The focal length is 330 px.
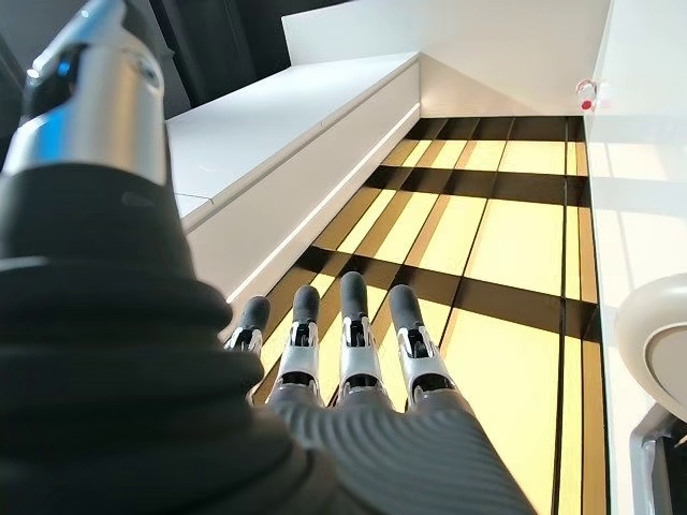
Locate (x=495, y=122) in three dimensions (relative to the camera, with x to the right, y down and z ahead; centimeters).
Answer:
(85.0, -56.8, 167.0)

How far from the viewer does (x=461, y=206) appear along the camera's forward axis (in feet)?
3.87

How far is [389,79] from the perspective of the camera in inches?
55.93

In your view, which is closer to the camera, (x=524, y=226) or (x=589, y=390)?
(x=589, y=390)

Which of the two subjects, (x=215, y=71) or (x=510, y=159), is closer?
(x=510, y=159)

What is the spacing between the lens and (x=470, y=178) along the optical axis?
51.56 inches

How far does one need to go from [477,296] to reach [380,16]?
4.728 ft

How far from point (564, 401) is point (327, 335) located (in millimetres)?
497

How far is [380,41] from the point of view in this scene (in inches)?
66.91

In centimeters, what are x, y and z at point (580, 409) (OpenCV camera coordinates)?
(46.8, 31.1, 62.1)

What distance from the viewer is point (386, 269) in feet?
3.25

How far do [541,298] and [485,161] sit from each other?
756 mm

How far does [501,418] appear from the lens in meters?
0.63

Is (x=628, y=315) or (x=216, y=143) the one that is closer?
(x=628, y=315)

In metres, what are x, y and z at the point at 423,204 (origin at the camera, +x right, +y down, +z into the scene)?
(0.371, -0.124, 1.228)

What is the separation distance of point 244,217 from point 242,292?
0.19m

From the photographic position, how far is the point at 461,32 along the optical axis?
152.3 centimetres

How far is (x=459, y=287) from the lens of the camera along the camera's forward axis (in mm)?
890

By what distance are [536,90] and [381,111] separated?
74.1 cm

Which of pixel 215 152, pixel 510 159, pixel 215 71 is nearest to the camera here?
pixel 215 152

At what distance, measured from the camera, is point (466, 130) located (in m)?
1.67

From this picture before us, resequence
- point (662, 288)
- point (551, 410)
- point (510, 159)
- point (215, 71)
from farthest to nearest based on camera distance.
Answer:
point (215, 71)
point (510, 159)
point (551, 410)
point (662, 288)

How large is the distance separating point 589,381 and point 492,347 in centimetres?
17.2
